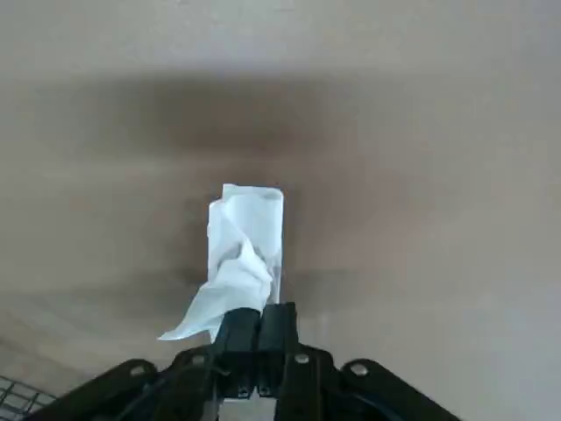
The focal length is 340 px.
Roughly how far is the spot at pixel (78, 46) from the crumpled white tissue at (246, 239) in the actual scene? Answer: 101 mm
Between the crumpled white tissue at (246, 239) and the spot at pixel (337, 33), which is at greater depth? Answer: the crumpled white tissue at (246, 239)
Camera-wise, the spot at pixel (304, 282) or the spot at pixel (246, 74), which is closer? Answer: the spot at pixel (246, 74)
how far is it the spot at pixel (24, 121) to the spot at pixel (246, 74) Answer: 91 mm
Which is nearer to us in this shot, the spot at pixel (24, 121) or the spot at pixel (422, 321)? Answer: the spot at pixel (24, 121)
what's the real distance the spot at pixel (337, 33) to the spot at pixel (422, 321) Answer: 167 mm
